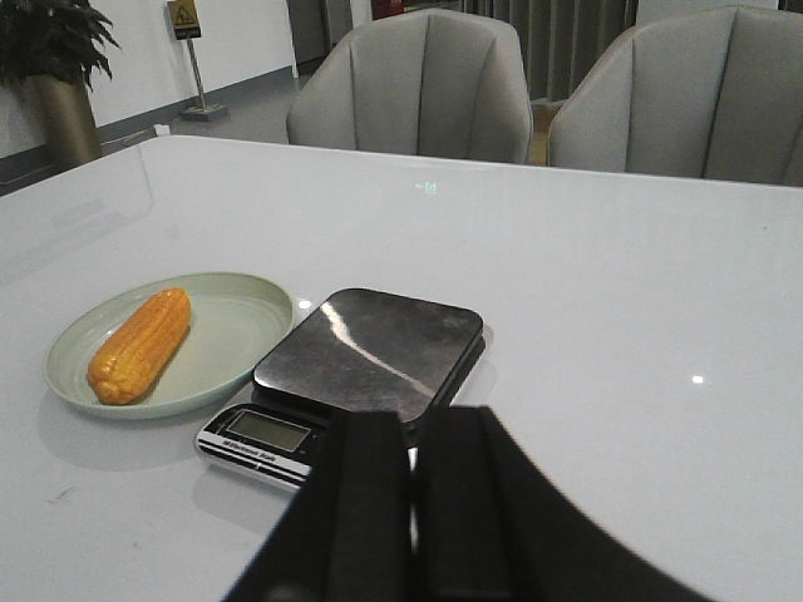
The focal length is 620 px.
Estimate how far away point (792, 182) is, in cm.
96.0
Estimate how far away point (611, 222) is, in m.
0.709
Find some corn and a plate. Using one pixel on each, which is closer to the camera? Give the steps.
Corn: pixel (127, 364), depth ≈ 45.3 cm
Plate: pixel (241, 319), depth ≈ 55.8 cm
Depths: 45.3 < 55.8
Closer: corn
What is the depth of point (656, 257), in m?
0.629
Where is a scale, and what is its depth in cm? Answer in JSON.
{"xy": [372, 351], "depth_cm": 45.0}
